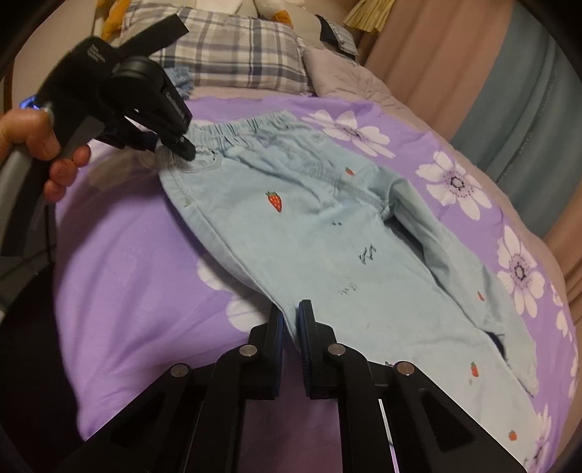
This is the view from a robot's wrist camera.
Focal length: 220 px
Depth reading at pixel (479, 283)?
Answer: I'd say 24.5 centimetres.
how far away is pixel (176, 424) from the camera in this shot
Answer: Somewhere near 4.3 centimetres.
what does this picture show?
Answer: a black hand-held gripper is holding up the edge of a pale blue printed garment on a bed, with another black gripper in the foreground.
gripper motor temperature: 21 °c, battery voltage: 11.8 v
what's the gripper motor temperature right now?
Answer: the gripper motor is at 21 °c.
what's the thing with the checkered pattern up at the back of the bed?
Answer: a plaid pillow or cushion
Depth-wise, the light-blue strawberry-print pants at (327, 233) or the purple flowered bedspread at (127, 255): which comes first?
Answer: The closer one is the purple flowered bedspread.
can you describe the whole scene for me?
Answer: a pale blue piece of clothing with small strawberry prints is spread over a bed with a purple and white floral cover. a person's hand on the left works a black gripper that's pinching one edge of it, while black gripper fingers reach in from the bottom. pillows and other fabric are piled at the back, and curtains hang on the right.
